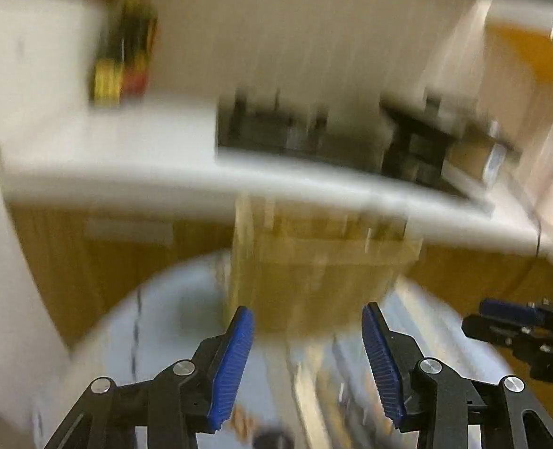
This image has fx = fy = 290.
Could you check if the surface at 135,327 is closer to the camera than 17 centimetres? nope
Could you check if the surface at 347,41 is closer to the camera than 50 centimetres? nope
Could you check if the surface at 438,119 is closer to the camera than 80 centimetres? yep
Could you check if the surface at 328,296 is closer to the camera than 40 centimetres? yep
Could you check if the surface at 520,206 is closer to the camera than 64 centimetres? nope
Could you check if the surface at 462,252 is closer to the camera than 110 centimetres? yep
